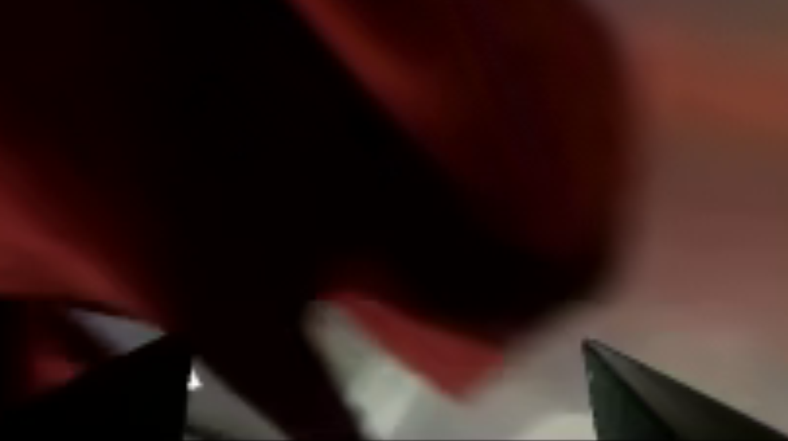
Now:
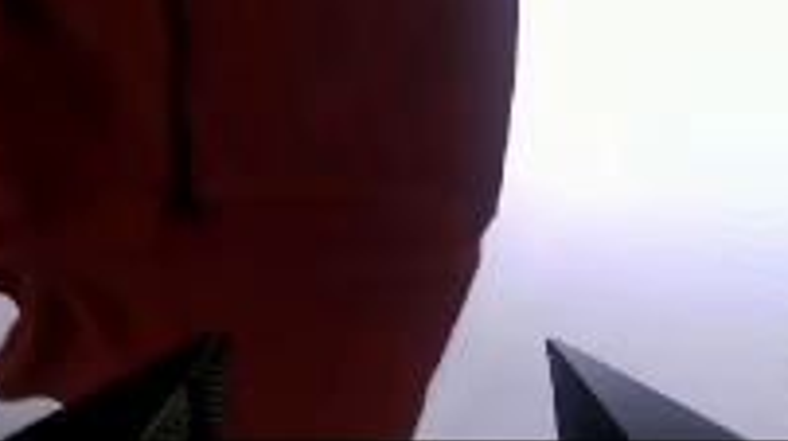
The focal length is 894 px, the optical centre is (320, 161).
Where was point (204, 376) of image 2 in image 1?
on the gripper
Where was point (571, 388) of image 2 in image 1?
on the gripper
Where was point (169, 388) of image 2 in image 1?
on the gripper
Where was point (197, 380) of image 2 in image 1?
on the gripper
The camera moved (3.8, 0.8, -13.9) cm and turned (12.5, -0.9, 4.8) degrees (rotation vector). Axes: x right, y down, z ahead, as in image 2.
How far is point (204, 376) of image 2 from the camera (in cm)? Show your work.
Match in image 1: it moves with the camera, so can't triangulate
Estimated depth ≈ 14.8 cm
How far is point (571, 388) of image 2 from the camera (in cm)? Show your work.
Match in image 1: it moves with the camera, so can't triangulate
Estimated depth ≈ 14.8 cm
